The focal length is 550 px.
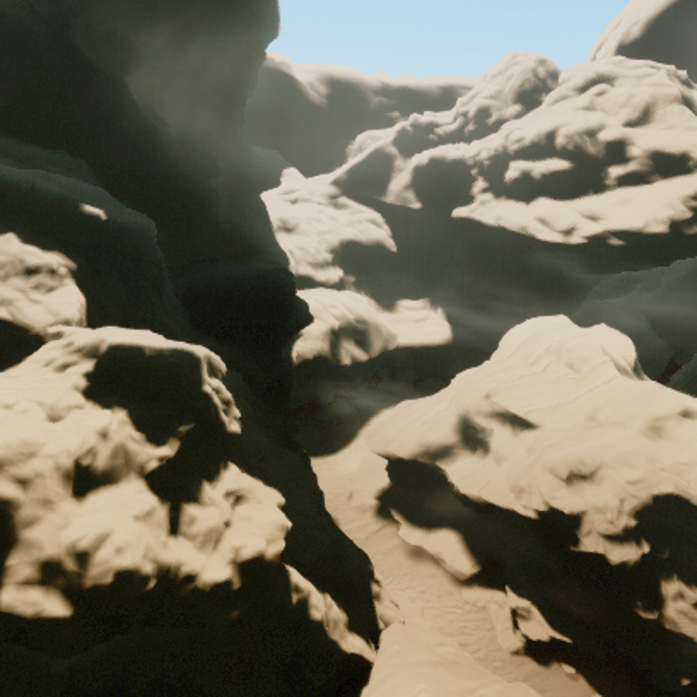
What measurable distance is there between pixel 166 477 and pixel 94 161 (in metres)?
21.8

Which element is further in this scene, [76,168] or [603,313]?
[603,313]

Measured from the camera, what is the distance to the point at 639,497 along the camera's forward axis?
2019 cm

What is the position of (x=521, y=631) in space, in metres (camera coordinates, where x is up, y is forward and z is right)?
(-9.90, 18.31, 6.01)

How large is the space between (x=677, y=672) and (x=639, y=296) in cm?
5134

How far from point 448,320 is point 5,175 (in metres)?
35.1

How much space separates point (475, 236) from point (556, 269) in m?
7.14

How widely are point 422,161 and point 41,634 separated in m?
52.7

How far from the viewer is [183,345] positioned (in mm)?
13489

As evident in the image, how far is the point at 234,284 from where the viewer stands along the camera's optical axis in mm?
25819

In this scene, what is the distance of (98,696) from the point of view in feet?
37.5

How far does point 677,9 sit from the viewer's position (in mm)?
83299

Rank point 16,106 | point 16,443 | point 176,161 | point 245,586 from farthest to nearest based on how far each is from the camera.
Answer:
1. point 176,161
2. point 16,106
3. point 245,586
4. point 16,443

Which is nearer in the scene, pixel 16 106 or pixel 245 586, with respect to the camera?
pixel 245 586

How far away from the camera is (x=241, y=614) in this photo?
10554 mm

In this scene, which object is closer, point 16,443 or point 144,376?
point 16,443

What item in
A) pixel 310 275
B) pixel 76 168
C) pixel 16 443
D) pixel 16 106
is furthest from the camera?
pixel 310 275

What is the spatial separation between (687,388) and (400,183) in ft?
102

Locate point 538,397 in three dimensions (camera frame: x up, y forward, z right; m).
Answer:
(-2.36, 25.26, 8.51)

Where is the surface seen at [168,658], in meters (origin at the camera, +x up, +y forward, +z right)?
(-7.30, 11.74, -4.25)

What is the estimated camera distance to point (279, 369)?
24.0 metres

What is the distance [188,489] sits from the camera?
11.7m

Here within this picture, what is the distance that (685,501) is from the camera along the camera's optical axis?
20.4m
